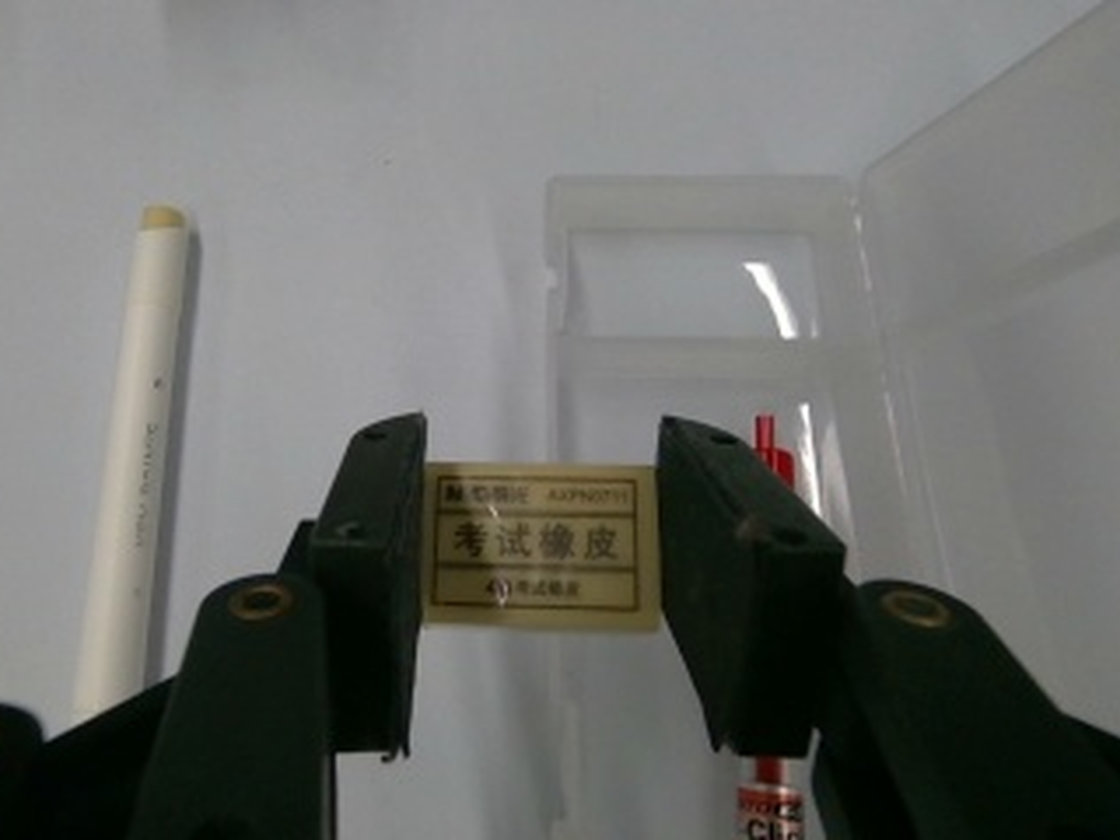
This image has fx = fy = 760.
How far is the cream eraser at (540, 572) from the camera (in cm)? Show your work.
Actual size ≈ 1.8 cm
Edge pixels: (539, 629), (543, 468)
Size in the image = √((543 − 539)² + (629 − 468)²) = 161 px
Distance = focal length × actual size ÷ size in the image = 760 × 1.8 ÷ 161 = 8.5 cm
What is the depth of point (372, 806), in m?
0.15
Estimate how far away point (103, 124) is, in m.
0.21
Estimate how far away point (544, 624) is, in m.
0.08
